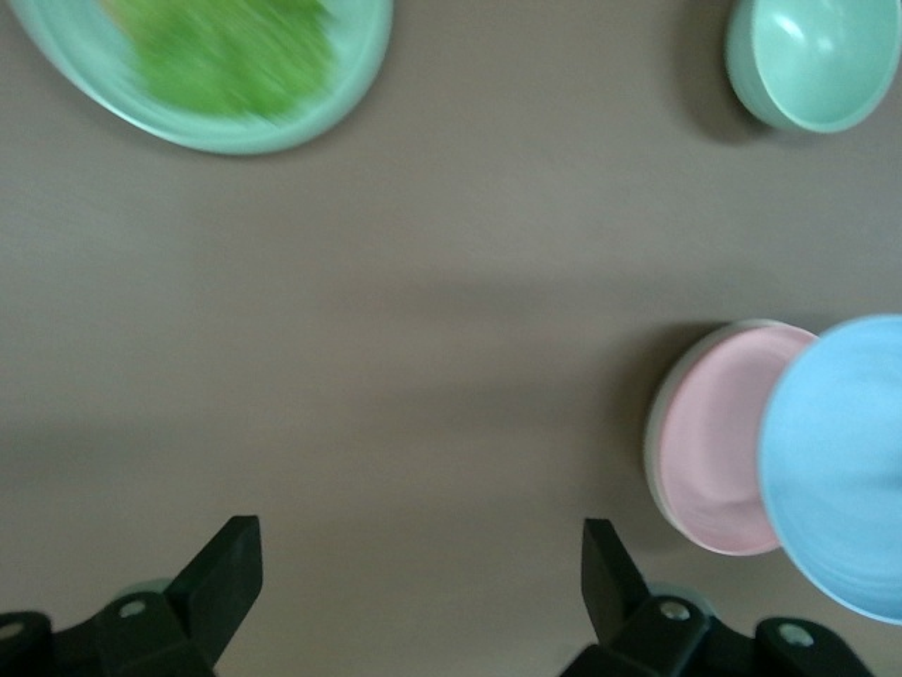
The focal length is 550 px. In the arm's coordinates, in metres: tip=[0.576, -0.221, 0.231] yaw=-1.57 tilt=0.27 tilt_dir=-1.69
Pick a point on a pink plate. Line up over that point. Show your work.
Pink plate: pixel (712, 398)
Going straight down, the gripper lands at: (353, 397)
Gap right in the image ≈ 0.283 m
Gap up in the image ≈ -0.018 m
Image right, in the arm's axes = (cos(yaw), sin(yaw)) = (cos(-1.57), sin(-1.57)) = (0.001, -1.000)
Image up, in the arm's axes = (-sin(yaw), cos(yaw)) = (1.000, 0.001)
Move = gap right * image right + gap up * image up = 0.283 * (0.001, -1.000) + (-0.018) * (1.000, 0.001) = (-0.018, -0.283) m
Target = tip + move = (0.576, -0.221) + (-0.018, -0.283) = (0.558, -0.504) m
Length of the move = sqrt((-0.018)^2 + (-0.283)^2) = 0.284 m
Lined up already (within 0.02 m)? 0.284 >= 0.02, so no
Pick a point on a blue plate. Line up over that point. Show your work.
Blue plate: pixel (832, 436)
Going straight down, the gripper lands at: (353, 397)
Gap right in the image ≈ 0.372 m
Gap up in the image ≈ -0.050 m
Image right, in the arm's axes = (cos(yaw), sin(yaw)) = (cos(-1.57), sin(-1.57)) = (0.001, -1.000)
Image up, in the arm's axes = (-sin(yaw), cos(yaw)) = (1.000, 0.001)
Move = gap right * image right + gap up * image up = 0.372 * (0.001, -1.000) + (-0.050) * (1.000, 0.001) = (-0.050, -0.372) m
Target = tip + move = (0.576, -0.221) + (-0.050, -0.372) = (0.526, -0.593) m
Length of the move = sqrt((-0.050)^2 + (-0.372)^2) = 0.375 m
Lined up already (within 0.02 m)? 0.375 >= 0.02, so no
